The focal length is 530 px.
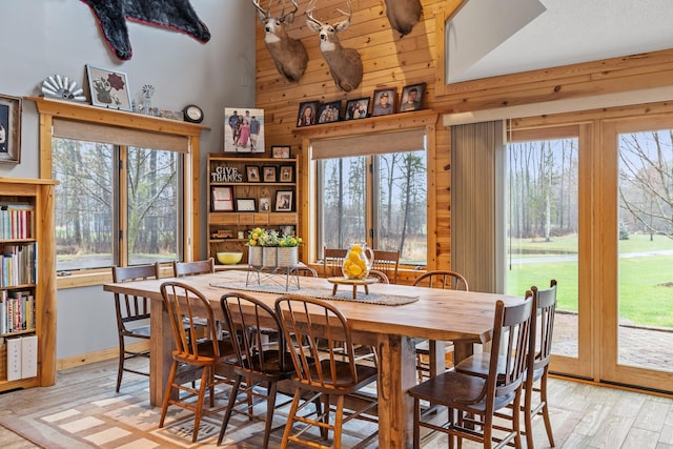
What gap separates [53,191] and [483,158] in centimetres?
346

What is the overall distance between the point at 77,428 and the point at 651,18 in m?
4.19

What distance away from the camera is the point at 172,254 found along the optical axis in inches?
218

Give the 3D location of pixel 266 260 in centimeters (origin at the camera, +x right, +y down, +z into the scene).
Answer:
(-45, 23, 338)

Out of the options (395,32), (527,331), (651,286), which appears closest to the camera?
(527,331)

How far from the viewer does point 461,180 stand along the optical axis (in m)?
4.62

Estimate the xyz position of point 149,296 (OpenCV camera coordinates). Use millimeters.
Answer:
(-1213, 465, 3445)

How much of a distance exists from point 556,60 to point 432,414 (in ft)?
9.26

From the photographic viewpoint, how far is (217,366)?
10.5ft

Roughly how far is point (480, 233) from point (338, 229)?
5.58 feet

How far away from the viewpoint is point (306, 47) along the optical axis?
581cm

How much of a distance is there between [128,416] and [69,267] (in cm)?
187

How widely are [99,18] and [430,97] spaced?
3084 millimetres

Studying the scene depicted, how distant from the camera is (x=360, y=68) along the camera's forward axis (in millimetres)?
5305

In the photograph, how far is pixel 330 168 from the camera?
227 inches

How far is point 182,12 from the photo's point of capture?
5.45 meters

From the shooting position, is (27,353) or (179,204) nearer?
(27,353)

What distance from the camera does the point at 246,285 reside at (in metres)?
3.62

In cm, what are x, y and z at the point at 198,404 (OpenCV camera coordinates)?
(-81, 105, 309)

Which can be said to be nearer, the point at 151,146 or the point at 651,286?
the point at 651,286

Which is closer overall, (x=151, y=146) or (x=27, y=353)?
(x=27, y=353)

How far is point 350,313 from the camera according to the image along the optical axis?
2613 millimetres

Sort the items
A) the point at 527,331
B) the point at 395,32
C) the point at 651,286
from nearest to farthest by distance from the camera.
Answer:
the point at 527,331 → the point at 651,286 → the point at 395,32
